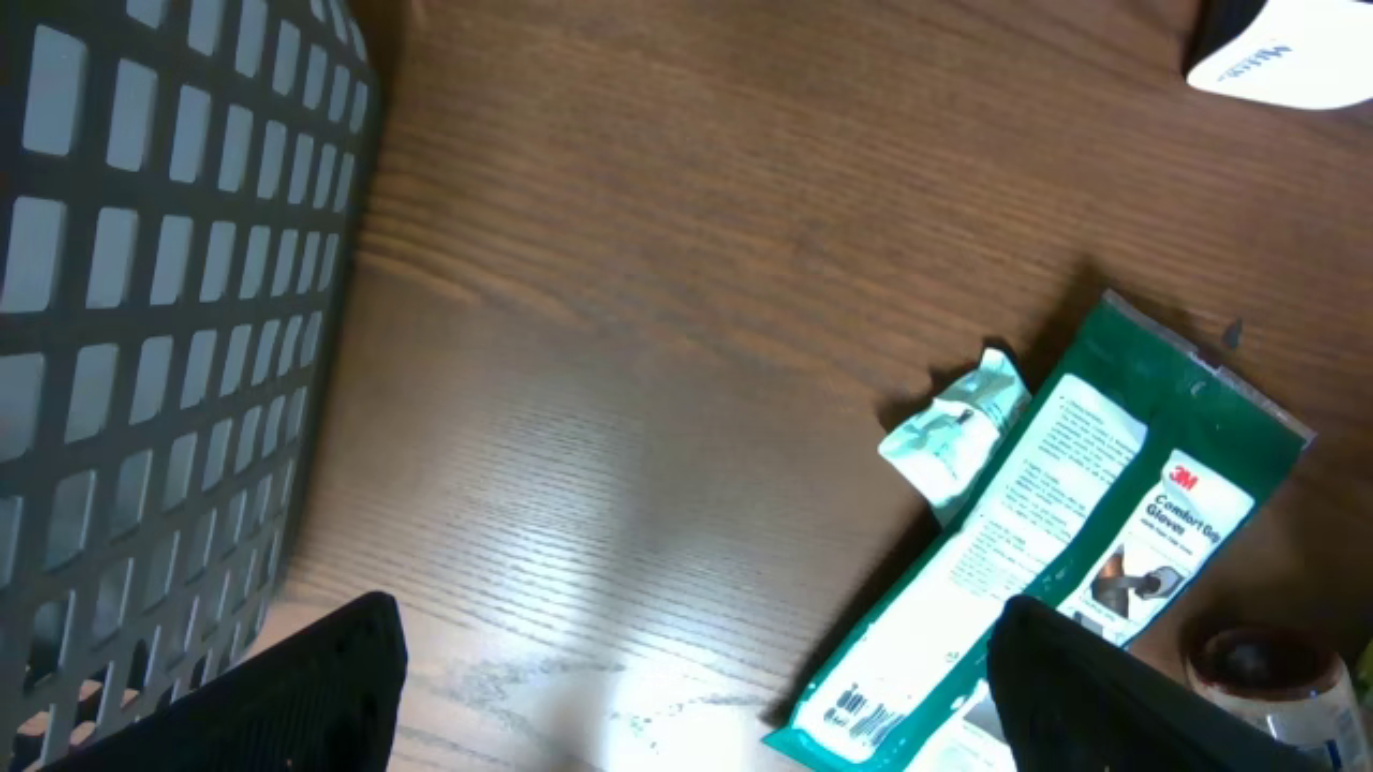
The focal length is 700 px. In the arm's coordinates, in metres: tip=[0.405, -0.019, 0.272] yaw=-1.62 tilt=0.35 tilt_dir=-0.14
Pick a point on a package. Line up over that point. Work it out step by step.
Package: pixel (936, 449)
Where the gripper would land: (667, 391)
Offset right in the image ≈ 0.137 m
Offset up in the image ≈ -0.025 m
Image right, in the arm's axes = (cos(yaw), sin(yaw)) = (cos(-1.62), sin(-1.62)) = (-0.049, -0.999)
Image up, in the arm's axes = (-sin(yaw), cos(yaw)) = (0.999, -0.049)
Move = offset right × image right + offset up × image up = 0.137 × (-0.049, -0.999) + (-0.025) × (0.999, -0.049) = (-0.032, -0.136) m
Target = tip + move = (0.405, -0.019) + (-0.032, -0.136) = (0.373, -0.155) m
Length of the move = √((-0.032)² + (-0.136)²) = 0.140 m
Already lined up (within 0.02 m)? 0.140 ≥ 0.02, so no
